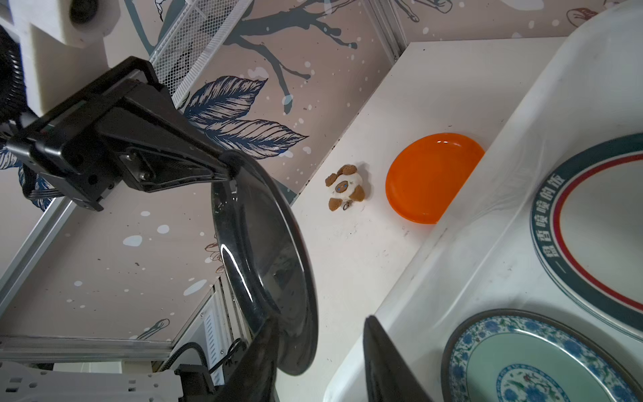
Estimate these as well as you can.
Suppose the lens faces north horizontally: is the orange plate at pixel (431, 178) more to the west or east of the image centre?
east
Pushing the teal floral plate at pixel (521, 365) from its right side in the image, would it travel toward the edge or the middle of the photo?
the middle
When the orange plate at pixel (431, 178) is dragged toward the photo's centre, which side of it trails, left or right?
right
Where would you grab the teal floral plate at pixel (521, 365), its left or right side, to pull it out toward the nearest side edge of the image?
right
